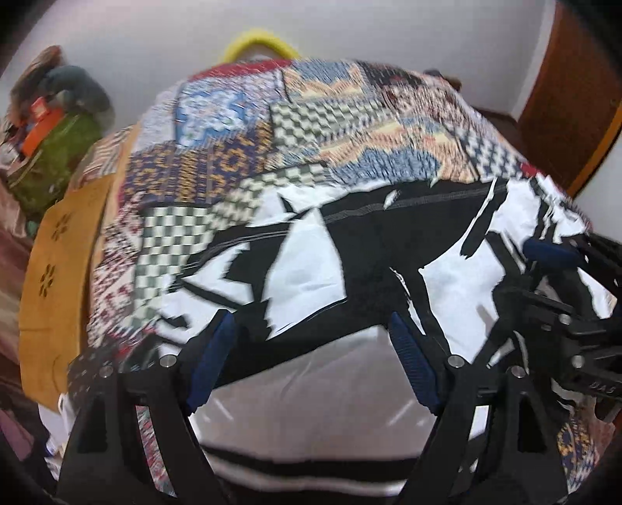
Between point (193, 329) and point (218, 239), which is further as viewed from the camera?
point (218, 239)

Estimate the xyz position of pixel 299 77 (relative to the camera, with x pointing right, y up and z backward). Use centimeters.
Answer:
(-2.7, 36.2, -40.2)

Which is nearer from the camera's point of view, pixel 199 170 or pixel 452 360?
pixel 452 360

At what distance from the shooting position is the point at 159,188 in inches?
11.39

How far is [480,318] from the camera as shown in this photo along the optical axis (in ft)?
0.445

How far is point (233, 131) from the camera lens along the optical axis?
340 millimetres

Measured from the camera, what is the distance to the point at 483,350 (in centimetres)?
12.5

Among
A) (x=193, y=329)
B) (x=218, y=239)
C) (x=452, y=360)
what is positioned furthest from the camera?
(x=218, y=239)

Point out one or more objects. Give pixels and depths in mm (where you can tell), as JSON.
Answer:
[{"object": "black-and-white garment", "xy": [389, 249], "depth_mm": 162}, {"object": "yellow hoop", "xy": [259, 41]}]

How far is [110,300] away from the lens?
0.692 feet

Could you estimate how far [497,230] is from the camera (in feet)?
0.508

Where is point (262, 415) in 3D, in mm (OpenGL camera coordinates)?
(-31, -102, -120)

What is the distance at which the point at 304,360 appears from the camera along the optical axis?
0.443ft

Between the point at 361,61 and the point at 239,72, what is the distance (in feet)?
0.952

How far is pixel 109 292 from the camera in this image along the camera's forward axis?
0.702 feet

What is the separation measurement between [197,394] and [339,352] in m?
0.091

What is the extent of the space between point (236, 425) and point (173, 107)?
0.502 meters

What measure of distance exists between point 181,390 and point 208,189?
1.032 feet
